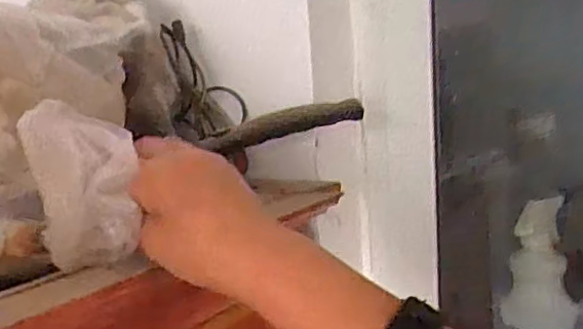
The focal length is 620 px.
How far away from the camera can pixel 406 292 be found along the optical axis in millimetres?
675

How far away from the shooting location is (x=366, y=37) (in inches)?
25.64

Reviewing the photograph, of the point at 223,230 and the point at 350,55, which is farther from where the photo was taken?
the point at 350,55

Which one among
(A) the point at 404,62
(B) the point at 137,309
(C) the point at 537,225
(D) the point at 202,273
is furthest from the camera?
(C) the point at 537,225

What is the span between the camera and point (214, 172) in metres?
0.385

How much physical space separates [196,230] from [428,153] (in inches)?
13.70

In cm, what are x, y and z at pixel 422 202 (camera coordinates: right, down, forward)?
(13.7, 3.9, 65.1)

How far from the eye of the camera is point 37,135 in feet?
1.175

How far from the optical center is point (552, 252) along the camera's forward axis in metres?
0.699

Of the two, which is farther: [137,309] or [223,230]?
[137,309]

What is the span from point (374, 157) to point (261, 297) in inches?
14.07

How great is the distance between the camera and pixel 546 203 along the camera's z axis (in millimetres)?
700

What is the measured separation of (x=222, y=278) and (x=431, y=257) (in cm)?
35.6

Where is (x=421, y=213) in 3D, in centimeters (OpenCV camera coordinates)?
(13.6, 5.1, 65.4)

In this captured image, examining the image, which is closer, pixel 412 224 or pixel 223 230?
pixel 223 230

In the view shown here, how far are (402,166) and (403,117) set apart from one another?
0.051 metres

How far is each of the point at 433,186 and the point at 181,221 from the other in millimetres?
355

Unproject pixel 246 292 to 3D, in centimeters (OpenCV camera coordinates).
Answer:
(-2.5, 7.1, 34.6)

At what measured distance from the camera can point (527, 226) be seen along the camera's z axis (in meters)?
0.710

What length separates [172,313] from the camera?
44.7cm

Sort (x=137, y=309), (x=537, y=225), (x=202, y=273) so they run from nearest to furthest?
(x=202, y=273) < (x=137, y=309) < (x=537, y=225)

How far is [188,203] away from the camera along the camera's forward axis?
360mm
